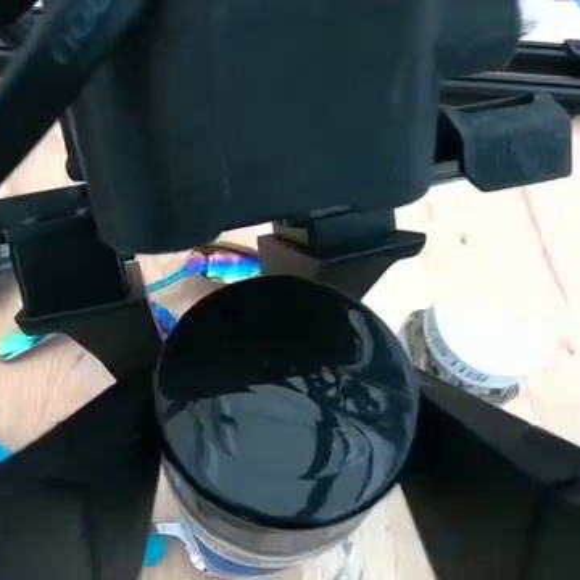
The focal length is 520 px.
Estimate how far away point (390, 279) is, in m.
0.347
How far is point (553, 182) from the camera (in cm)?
40.3
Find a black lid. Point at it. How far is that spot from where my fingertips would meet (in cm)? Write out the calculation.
Where the fingertips would meet: pixel (272, 381), depth ≈ 10.9 cm
Black lid: pixel (186, 421), depth ≈ 8.2 cm
Ahead = object depth - fingertip depth = 8.2 - 10.9 = -2.7 cm
Right of the fingertips ≈ -1.6 cm
Down from the fingertips ≈ 0.2 cm
Straight-line distance = √(ahead² + right² + down²) = √((-2.7)² + (-1.6)² + 0.2²) = 3.1 cm
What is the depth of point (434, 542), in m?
0.084
